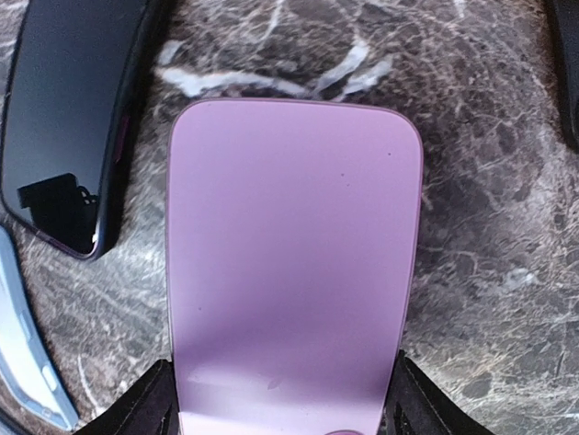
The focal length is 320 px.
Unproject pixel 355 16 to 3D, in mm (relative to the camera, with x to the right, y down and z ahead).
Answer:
(21, -63, 84)

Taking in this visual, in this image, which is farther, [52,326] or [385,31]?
[52,326]

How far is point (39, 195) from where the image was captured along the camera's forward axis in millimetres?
103

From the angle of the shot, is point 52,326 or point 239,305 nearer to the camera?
point 239,305

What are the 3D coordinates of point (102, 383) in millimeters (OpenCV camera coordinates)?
(-107, 95, 141)

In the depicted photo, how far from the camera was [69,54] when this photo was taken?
86mm

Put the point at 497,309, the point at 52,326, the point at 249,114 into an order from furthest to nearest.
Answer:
the point at 52,326 > the point at 497,309 > the point at 249,114

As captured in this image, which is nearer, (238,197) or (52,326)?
(238,197)

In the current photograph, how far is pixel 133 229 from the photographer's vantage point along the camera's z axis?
0.368 feet

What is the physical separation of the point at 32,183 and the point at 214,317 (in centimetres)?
9.8

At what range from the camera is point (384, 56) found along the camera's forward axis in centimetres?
8.7

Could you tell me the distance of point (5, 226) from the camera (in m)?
0.124

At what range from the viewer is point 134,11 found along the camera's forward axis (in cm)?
7.9

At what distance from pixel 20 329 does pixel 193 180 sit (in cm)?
15.4

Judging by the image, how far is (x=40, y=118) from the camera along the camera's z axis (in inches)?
3.68

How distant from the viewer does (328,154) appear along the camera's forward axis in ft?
0.262

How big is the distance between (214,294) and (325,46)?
81 mm

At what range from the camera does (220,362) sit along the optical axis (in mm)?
86

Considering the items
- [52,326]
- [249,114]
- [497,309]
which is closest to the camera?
[249,114]

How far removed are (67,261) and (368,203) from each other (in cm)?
13.4

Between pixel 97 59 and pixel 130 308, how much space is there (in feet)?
0.333

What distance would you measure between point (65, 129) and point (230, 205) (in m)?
0.074

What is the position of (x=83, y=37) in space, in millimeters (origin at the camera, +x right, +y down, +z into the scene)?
(-73, -65, 83)
